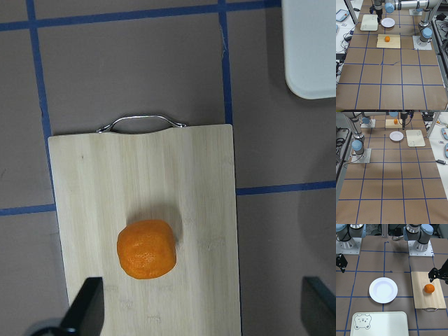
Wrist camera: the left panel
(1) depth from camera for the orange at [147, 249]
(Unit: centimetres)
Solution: Estimated at 37.6 centimetres.
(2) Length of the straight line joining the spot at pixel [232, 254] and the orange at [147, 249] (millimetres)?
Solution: Somewhere around 137 millimetres.
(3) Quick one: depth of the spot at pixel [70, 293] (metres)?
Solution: Its depth is about 0.460 metres.
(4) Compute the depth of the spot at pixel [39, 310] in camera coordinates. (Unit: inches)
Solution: About 18.7 inches.
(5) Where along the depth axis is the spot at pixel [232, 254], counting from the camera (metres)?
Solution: 0.448 metres from the camera.
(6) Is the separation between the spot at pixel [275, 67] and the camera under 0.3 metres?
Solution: No
